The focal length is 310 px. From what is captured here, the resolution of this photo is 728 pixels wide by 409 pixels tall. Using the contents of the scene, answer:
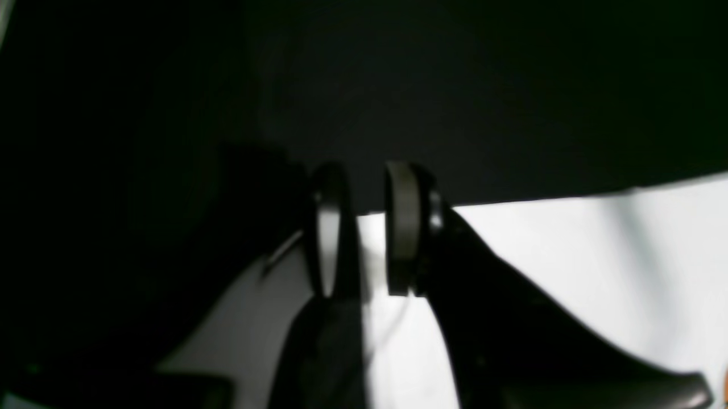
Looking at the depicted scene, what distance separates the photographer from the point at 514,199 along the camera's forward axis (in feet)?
0.67

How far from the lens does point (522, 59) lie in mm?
222

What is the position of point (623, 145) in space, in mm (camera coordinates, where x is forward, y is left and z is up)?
(208, -173, 42)

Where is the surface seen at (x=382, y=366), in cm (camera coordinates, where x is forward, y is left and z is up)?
(19.2, -0.8, -9.8)

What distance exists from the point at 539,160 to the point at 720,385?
17.3 cm

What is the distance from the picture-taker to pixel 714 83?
0.701 feet

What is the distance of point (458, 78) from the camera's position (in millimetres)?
222

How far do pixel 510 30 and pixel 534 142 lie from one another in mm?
89

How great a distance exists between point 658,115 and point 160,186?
348mm

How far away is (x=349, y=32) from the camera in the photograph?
0.764 feet

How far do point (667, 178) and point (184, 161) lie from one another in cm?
33.0

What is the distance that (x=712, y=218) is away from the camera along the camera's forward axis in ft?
0.65

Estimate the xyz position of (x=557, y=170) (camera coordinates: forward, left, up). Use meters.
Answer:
(0.207, -0.126, 0.025)

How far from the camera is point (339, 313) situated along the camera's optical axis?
19.7 centimetres

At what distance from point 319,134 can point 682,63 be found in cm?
26.6

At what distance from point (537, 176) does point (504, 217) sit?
0.04 m

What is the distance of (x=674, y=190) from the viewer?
201 mm

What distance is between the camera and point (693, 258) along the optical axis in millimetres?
194
